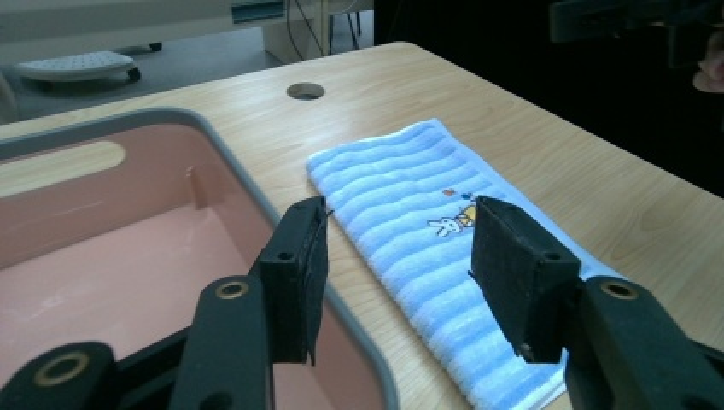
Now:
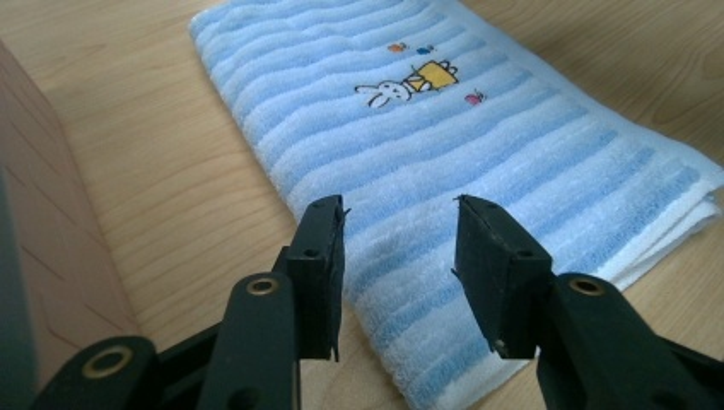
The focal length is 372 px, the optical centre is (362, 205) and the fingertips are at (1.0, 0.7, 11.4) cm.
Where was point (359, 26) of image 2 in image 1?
[421, 173]
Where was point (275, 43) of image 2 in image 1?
[371, 183]
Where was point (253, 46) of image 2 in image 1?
[357, 185]
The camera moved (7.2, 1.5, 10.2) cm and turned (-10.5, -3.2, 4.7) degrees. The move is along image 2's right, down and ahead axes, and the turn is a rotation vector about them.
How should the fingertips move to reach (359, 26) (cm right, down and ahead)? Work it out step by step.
In image 1: (421, 173)
Lens distortion: small
Corrected for the turn = (421, 173) rotated by (10.5, 3.2, -4.7) degrees = (439, 96)
Shift in x = 439 - 359 = 80 px
Pixels from centre = 439 - 362 = 77 px
Depth = (focal length · move right - pixels from centre · move ahead) / shift = (372 · 7.2 - 77 · 10.2) / 80 = (2678.4 - 785.4) / 80 = 1893 / 80 = 23.7 cm
Right of the camera = (x - centre x) · depth / focal length = (359 - 362) · 23.7 / 372 = -0.2 cm
Down from the camera = (y - centre y) · depth / focal length = (26 - 205) · 23.7 / 372 = -11.4 cm
From the fingertips = (right, down, depth) - fingertips = (-0.2, -11.4, 23.7) - (1.0, 0.7, 11.4) = (-1.2, -12.1, 12.3) cm
Is that point where the fingertips would close? no
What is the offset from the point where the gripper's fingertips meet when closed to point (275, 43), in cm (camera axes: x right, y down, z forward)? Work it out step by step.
In image 1: (371, 183)
Lens distortion: small
Corrected for the turn = (371, 183) rotated by (10.5, 3.2, -4.7) degrees = (388, 111)
Shift in x = 388 - 275 = 113 px
Pixels from centre = 388 - 362 = 26 px
Depth = (focal length · move right - pixels from centre · move ahead) / shift = (372 · 7.2 - 26 · 10.2) / 113 = (2678.4 - 265.2) / 113 = 2413.2 / 113 = 21.4 cm
Right of the camera = (x - centre x) · depth / focal length = (275 - 362) · 21.4 / 372 = -5.0 cm
Down from the camera = (y - centre y) · depth / focal length = (43 - 205) · 21.4 / 372 = -9.3 cm
From the fingertips = (right, down, depth) - fingertips = (-5.0, -9.3, 21.4) - (1.0, 0.7, 11.4) = (-6.0, -10.0, 10.0) cm
Is that point where the fingertips would close? no
